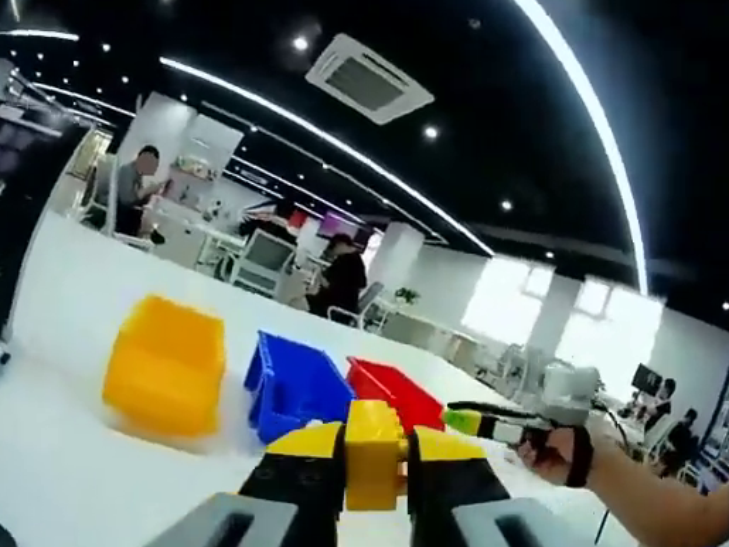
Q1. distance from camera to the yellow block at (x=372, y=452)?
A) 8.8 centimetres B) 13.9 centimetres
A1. A

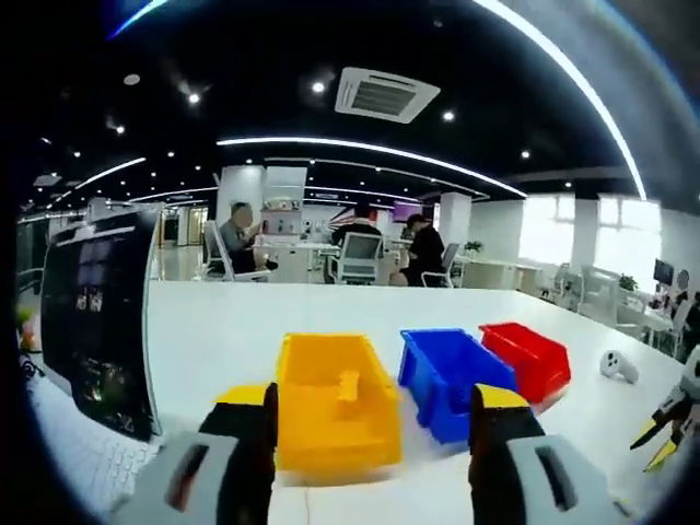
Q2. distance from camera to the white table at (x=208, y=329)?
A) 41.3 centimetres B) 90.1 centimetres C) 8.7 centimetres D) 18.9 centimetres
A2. A

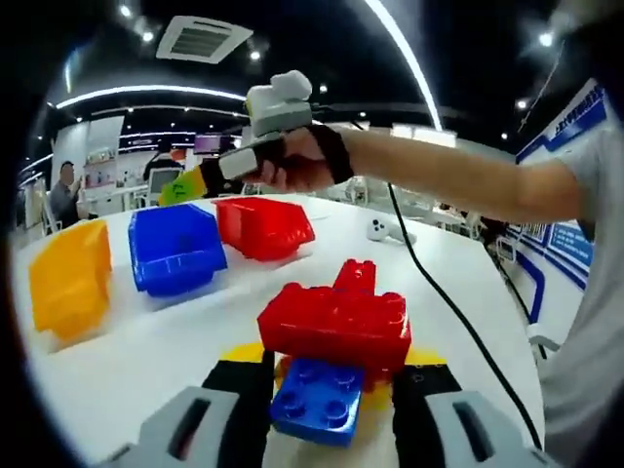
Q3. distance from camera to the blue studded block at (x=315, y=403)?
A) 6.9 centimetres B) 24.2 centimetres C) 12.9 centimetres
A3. A

